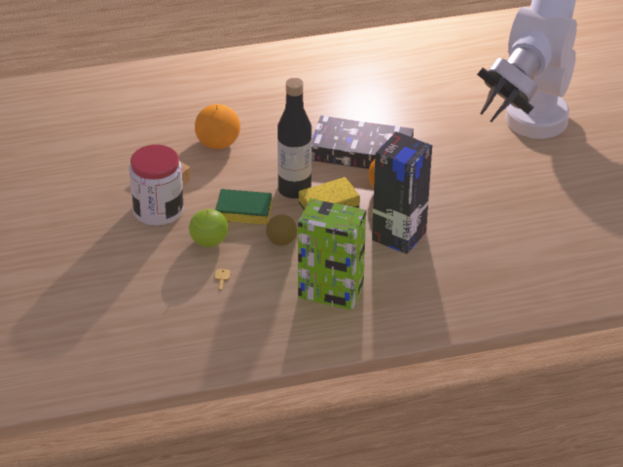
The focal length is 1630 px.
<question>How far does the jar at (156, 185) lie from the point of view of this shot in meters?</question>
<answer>~2.76 meters</answer>
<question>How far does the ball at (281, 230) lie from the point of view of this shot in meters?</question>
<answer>~2.76 meters</answer>
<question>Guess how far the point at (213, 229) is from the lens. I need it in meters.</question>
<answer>~2.75 meters</answer>
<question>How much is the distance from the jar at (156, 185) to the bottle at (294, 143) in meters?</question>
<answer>~0.25 meters</answer>
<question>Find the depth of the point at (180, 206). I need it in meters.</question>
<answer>~2.83 meters</answer>
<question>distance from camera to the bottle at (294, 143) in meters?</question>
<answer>~2.81 meters</answer>
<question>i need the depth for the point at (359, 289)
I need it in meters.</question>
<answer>~2.69 meters</answer>
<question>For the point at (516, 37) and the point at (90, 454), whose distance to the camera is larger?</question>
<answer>the point at (90, 454)</answer>
